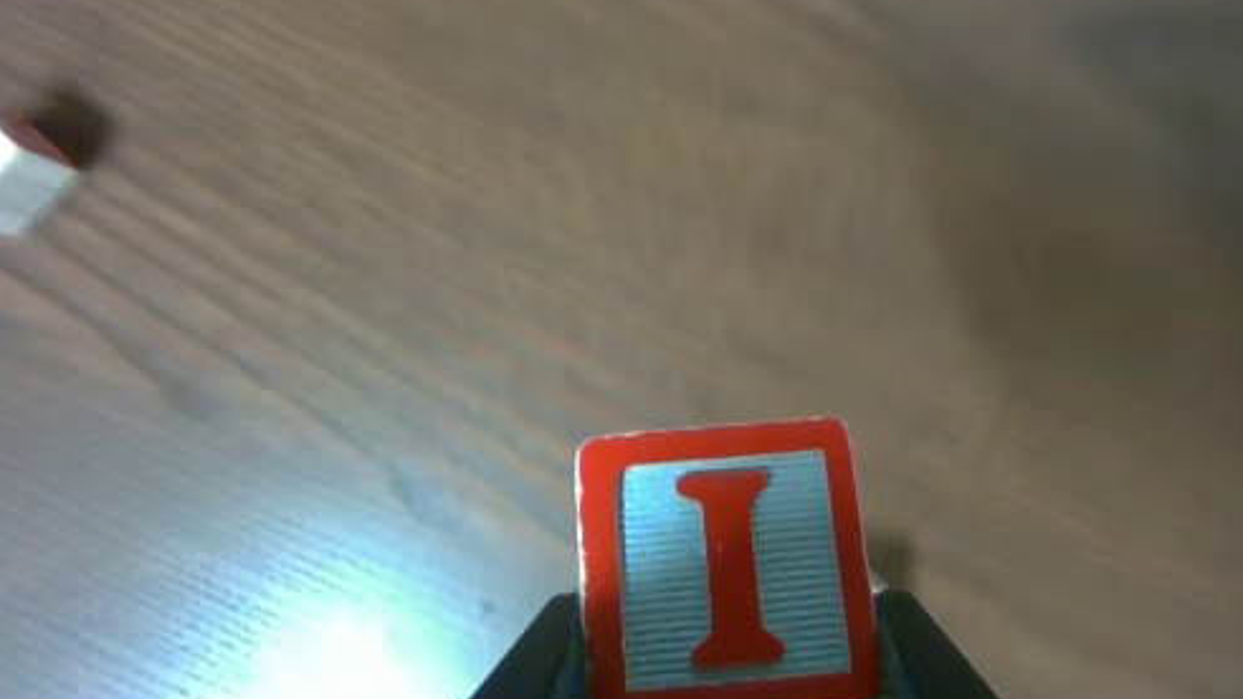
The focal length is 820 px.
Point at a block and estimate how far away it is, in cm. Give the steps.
Pixel: (722, 558)
Edge pixels: (580, 585), (865, 559)
Apparent size = √((865 - 580)² + (585 - 559)²) = 286 px
Physical size ≈ 3.0 cm
Depth = focal length × physical size / apparent size = 820 × 3.0 / 286 = 8.6 cm
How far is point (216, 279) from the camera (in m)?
0.275
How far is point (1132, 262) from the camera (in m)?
0.278
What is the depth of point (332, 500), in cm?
26.9
